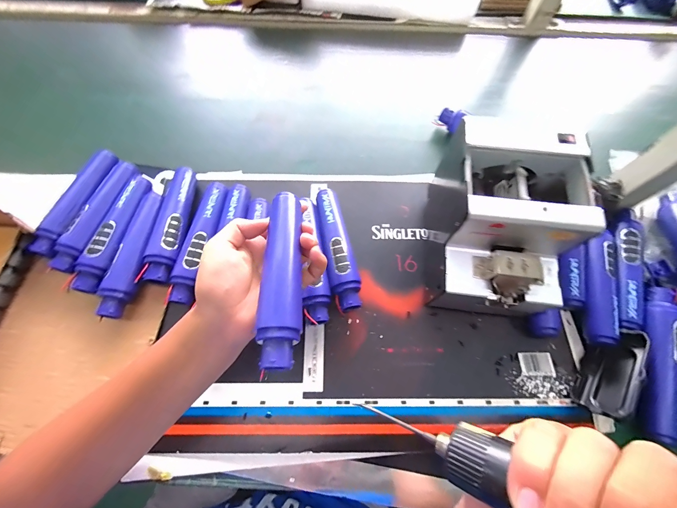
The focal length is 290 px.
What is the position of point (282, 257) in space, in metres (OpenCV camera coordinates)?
(-0.053, 0.003, 0.278)

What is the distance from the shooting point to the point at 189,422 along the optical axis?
1.058 feet

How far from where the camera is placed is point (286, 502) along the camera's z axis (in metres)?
0.381

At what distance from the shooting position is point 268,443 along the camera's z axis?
1.049ft

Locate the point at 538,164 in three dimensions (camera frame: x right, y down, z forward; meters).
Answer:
(0.217, -0.097, 0.314)

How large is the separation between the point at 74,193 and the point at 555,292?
61.7 centimetres

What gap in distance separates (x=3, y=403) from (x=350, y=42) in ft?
2.562

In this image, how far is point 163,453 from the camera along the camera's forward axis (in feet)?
1.031

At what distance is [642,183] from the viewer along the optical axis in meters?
0.362

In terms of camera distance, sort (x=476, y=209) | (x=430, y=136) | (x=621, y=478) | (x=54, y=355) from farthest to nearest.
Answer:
(x=430, y=136) > (x=54, y=355) > (x=476, y=209) > (x=621, y=478)

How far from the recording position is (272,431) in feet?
1.061

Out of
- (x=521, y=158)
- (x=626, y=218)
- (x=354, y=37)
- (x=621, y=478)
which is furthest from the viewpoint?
(x=354, y=37)

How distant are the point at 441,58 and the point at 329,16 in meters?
0.254

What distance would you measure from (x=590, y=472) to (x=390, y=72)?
695 millimetres

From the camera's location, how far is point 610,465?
13.1 centimetres

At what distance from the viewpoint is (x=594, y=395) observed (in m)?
0.330

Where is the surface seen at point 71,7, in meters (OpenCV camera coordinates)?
(-0.556, -0.515, 0.605)

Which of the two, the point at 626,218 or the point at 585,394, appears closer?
the point at 585,394

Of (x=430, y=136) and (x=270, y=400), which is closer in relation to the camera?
(x=270, y=400)

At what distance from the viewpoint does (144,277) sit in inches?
13.97

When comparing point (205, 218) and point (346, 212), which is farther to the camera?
point (346, 212)

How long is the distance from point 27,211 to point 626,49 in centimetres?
122.2

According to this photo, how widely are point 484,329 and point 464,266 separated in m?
0.105
